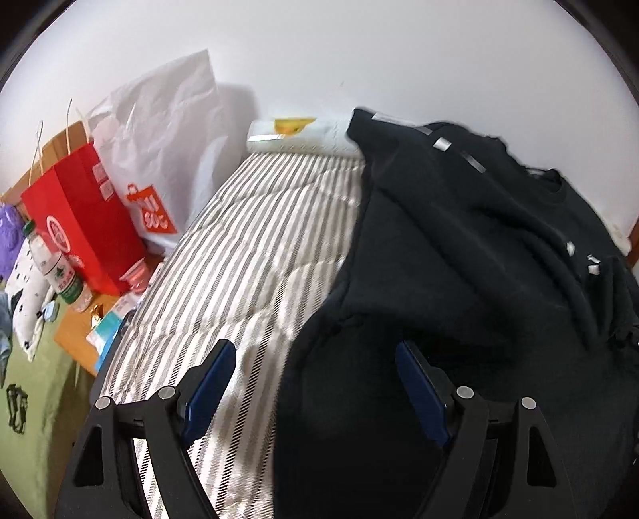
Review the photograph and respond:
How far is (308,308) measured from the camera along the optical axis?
147 millimetres

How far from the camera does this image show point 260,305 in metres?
0.149

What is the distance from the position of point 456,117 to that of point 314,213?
10.67 inches

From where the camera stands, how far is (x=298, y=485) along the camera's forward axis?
3.13 inches

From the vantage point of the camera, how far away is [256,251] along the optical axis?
7.03 inches

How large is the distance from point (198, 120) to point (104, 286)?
1.070 feet

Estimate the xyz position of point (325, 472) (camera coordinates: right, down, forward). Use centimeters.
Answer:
(0.4, 8.5, 8.3)

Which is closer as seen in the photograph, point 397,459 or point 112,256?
point 397,459

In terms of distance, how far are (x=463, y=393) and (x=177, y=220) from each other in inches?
14.46

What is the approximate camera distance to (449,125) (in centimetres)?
23.5

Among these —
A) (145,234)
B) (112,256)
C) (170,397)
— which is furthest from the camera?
(145,234)

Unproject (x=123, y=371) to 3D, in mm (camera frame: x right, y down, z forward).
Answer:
(-123, 60, 113)

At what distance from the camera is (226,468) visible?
0.282ft

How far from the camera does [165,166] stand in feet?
0.833

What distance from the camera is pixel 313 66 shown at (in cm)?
24.3

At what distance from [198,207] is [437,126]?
341 millimetres

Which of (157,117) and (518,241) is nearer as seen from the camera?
(518,241)

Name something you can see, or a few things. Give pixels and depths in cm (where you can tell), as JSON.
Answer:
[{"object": "red paper bag", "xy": [80, 224]}, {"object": "striped mattress", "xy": [260, 240], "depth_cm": 18.6}, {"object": "sweatshirt", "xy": [459, 260]}, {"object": "white roll", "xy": [300, 134], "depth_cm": 26.8}, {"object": "white bag", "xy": [160, 140], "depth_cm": 22.9}, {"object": "bottle", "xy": [56, 272]}]
